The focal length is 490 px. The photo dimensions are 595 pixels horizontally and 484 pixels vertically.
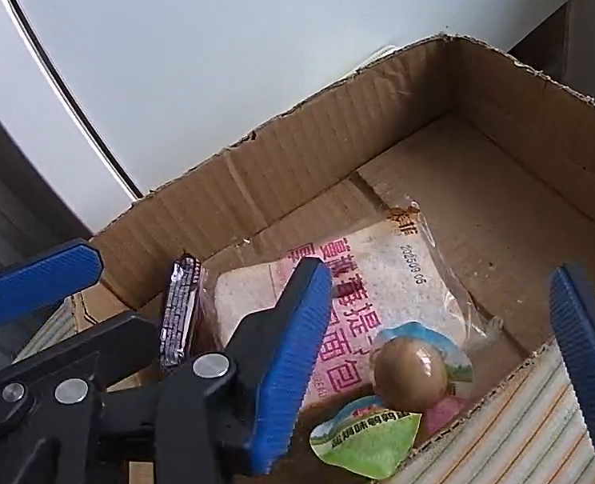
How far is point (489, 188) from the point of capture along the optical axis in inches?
10.19

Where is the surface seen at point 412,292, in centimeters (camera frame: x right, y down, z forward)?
(4.5, 2.1, 19.4)

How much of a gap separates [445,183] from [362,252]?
0.088 metres

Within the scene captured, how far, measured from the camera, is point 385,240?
0.215 meters

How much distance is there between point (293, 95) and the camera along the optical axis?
35.9 centimetres

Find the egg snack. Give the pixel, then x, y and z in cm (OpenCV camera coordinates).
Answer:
(408, 371), at (3.7, 4.6, 16.8)

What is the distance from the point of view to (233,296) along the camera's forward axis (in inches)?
9.05

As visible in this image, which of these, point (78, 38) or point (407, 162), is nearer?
point (78, 38)

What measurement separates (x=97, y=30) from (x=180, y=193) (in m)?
0.103

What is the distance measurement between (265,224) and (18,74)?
0.167 m

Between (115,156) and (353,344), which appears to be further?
(115,156)

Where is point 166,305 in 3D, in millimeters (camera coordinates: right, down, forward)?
(-66, 33, 241)

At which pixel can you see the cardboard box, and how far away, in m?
[514, 114], 0.247 m

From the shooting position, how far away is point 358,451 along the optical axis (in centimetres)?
15.1

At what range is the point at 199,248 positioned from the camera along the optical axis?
11.11 inches

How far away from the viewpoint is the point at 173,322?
23.5 cm

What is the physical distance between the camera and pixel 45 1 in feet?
0.708

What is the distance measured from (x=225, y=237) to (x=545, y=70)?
614 mm

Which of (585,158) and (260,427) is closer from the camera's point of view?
(260,427)
